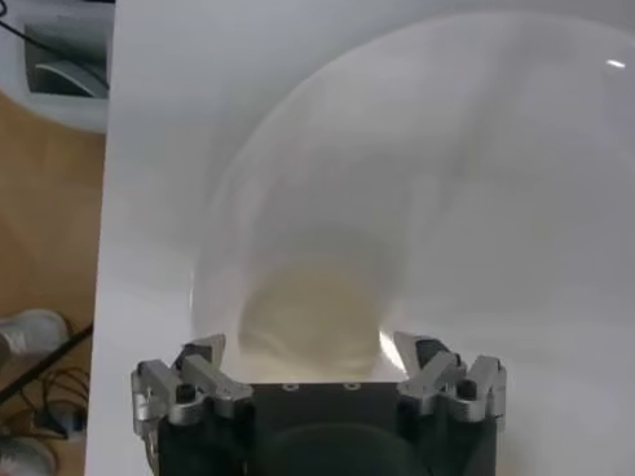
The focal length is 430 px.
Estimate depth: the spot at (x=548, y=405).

approx. 246 millimeters

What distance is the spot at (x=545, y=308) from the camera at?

approx. 240 millimeters

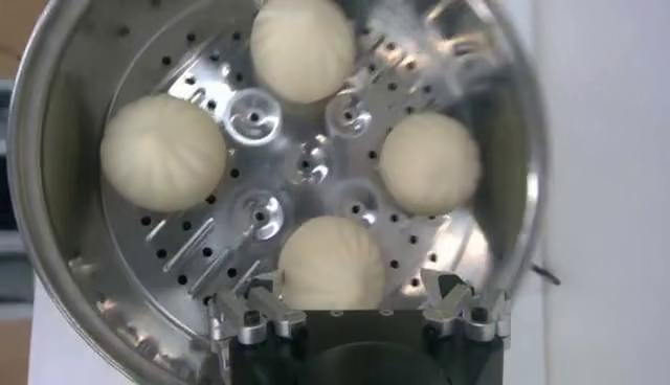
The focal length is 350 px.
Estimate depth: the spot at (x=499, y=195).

approx. 246 millimeters

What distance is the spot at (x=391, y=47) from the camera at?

approx. 267 millimeters

